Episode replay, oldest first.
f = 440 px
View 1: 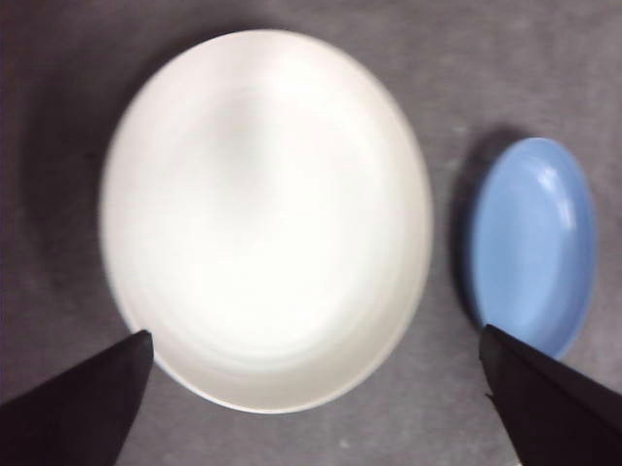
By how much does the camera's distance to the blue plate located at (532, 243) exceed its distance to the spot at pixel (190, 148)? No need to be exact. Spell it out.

One hundred eighty-two millimetres

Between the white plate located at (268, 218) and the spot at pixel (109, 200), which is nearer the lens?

The spot at pixel (109, 200)

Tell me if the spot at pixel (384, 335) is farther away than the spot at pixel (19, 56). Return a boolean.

True

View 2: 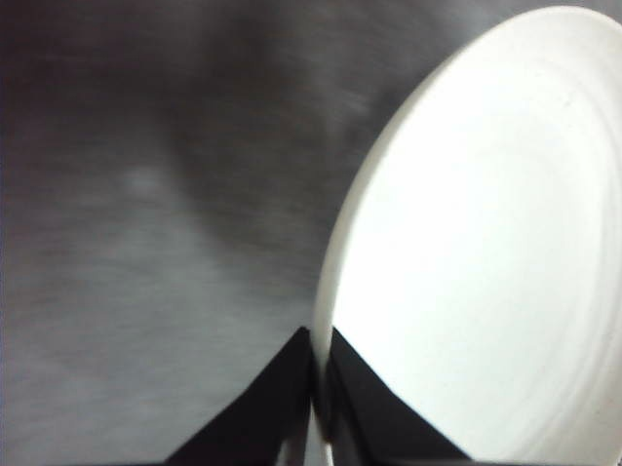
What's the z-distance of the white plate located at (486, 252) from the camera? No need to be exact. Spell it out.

One hundred seventy-three millimetres

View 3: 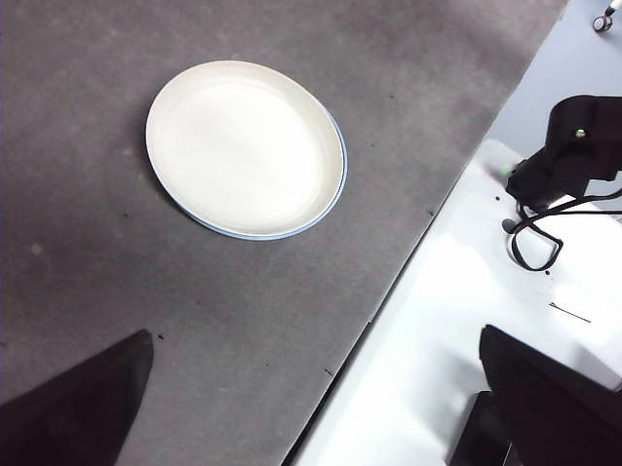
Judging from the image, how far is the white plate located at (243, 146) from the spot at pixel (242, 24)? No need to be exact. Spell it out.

One hundred seventy-nine millimetres

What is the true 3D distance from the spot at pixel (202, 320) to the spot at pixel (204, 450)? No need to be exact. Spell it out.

One hundred ten millimetres

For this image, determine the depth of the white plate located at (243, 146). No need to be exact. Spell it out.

Four hundred eighty-four millimetres

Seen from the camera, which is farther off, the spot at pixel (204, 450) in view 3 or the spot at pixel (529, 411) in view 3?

The spot at pixel (204, 450) in view 3

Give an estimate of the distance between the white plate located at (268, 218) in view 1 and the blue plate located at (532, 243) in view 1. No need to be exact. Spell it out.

Two hundred seventy-eight millimetres

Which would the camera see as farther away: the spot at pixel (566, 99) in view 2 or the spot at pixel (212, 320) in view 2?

The spot at pixel (212, 320) in view 2

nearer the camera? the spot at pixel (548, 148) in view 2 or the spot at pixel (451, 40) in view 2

The spot at pixel (548, 148) in view 2

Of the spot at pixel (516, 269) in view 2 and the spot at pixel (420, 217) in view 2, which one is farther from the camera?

The spot at pixel (516, 269) in view 2

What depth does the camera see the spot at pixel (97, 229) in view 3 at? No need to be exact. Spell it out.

Four hundred twenty-one millimetres

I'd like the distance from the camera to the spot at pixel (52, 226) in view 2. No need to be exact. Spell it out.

One hundred seventy-seven millimetres

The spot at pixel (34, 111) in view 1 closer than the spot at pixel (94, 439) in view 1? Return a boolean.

False

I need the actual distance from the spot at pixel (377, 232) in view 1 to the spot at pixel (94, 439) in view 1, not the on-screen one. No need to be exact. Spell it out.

Two hundred thirty-four millimetres

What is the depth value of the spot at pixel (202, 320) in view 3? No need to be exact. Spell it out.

Four hundred fourteen millimetres

